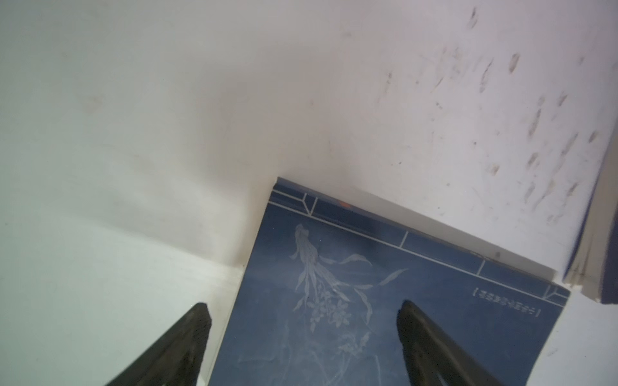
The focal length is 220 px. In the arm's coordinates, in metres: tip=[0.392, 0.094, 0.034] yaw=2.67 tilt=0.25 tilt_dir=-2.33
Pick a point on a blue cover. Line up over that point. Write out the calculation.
Blue cover: pixel (338, 264)
Spot straight below the gripper: (304, 294)
Offset right in the image ≈ 0.017 m
Offset up in the image ≈ 0.013 m
Image right, in the arm's axes = (cos(yaw), sin(yaw)) = (cos(2.67), sin(2.67)) = (-0.891, 0.454)
Image up, in the arm's axes = (-sin(yaw), cos(yaw)) = (-0.454, -0.891)
Move = offset right × image right + offset up × image up = 0.017 × (-0.891, 0.454) + 0.013 × (-0.454, -0.891) = (-0.021, -0.004) m
Goal = tip + move = (0.392, 0.094) + (-0.021, -0.004) = (0.371, 0.090) m
Length of the move = √((-0.021)² + (-0.004)²) = 0.021 m
Lined up before the move (within 0.02 m)? 0.021 ≥ 0.02, so no
